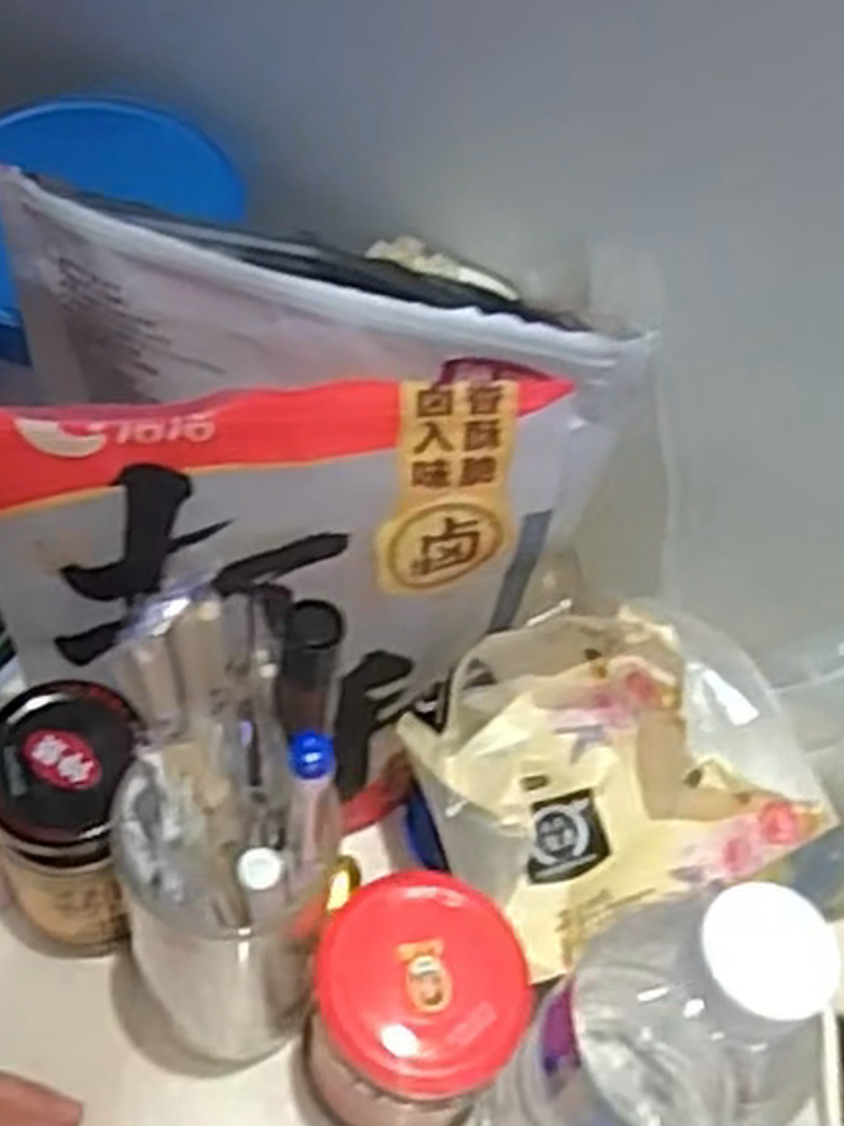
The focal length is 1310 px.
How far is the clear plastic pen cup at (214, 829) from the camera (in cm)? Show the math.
Endpoints: (233, 592), (224, 1068)
Actual size: about 15.1 cm
Size in pixels = sqrt((233 - 224)^2 + (1068 - 592)^2) = 476 px
Distance = focal length * actual size / size in pixels = 1310 * 15.1 / 476 = 41.6 cm
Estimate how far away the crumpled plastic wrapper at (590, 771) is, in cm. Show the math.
Endpoints: (435, 848), (771, 690)
Actual size: about 12.3 cm
Size in pixels = sqrt((771 - 435)^2 + (848 - 690)^2) = 371 px
Distance = focal length * actual size / size in pixels = 1310 * 12.3 / 371 = 43.4 cm
